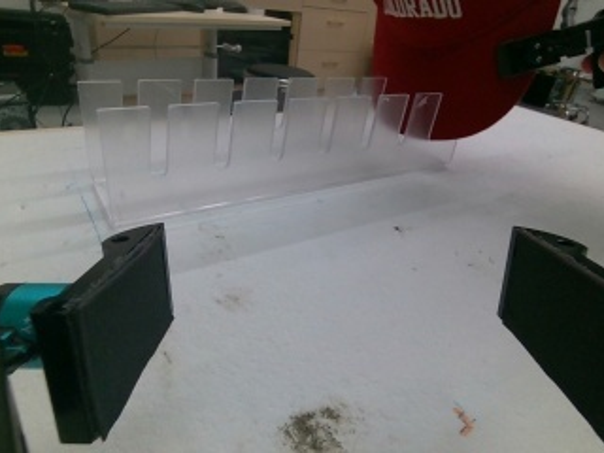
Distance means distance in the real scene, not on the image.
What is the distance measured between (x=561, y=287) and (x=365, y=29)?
3308 millimetres

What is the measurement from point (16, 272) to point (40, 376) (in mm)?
74

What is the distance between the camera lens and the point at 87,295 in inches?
2.50

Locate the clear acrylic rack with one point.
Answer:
[272, 142]

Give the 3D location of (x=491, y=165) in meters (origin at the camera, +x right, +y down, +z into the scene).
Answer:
(0.185, -0.060, 0.402)

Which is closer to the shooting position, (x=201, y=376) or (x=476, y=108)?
(x=201, y=376)

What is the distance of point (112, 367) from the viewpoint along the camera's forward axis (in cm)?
6.9

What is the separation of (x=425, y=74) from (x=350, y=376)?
262 mm

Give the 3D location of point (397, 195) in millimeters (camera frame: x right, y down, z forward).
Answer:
(73, -24, 317)

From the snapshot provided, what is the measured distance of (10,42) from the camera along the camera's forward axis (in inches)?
85.20

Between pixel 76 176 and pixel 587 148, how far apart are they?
0.554 meters

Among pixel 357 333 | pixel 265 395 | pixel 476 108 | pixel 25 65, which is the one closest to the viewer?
pixel 265 395

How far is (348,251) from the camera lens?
9.53 inches

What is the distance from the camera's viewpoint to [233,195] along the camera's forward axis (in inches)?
10.54

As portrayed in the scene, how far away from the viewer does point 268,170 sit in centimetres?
27.4

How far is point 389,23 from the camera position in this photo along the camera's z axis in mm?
331

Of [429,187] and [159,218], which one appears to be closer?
[159,218]

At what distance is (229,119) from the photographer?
9.49 inches
